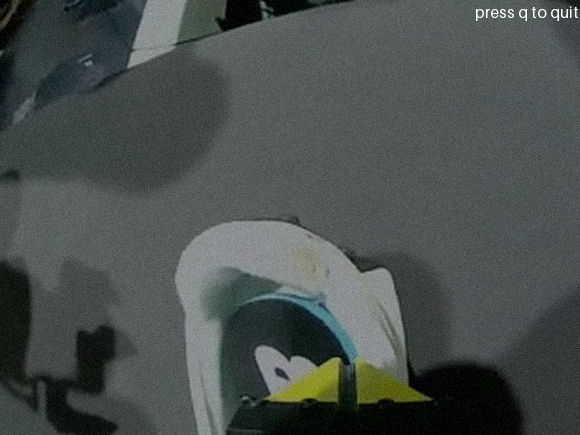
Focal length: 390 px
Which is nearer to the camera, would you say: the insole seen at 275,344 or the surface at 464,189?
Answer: the insole seen at 275,344
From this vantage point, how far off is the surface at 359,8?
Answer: 295 millimeters
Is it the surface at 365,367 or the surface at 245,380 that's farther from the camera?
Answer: the surface at 245,380
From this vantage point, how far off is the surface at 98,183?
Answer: 305 millimeters
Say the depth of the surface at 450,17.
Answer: 268 millimeters
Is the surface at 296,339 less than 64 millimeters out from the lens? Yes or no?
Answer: no
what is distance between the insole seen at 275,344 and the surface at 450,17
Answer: 277 millimeters
